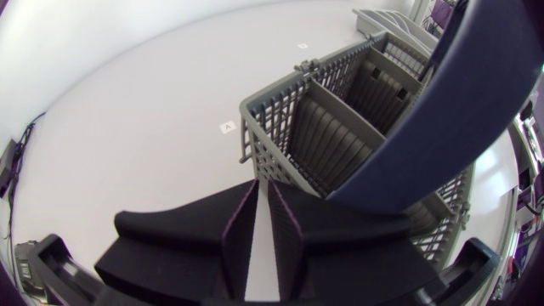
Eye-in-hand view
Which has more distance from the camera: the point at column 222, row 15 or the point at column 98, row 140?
the point at column 222, row 15
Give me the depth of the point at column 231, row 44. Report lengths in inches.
13.7 inches
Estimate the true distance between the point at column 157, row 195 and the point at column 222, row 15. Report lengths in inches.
18.7 inches
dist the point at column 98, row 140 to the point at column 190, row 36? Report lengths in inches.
11.8 inches
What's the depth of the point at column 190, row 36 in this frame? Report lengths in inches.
14.9 inches
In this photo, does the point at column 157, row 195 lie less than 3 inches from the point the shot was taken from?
no
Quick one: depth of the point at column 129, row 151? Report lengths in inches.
8.6 inches
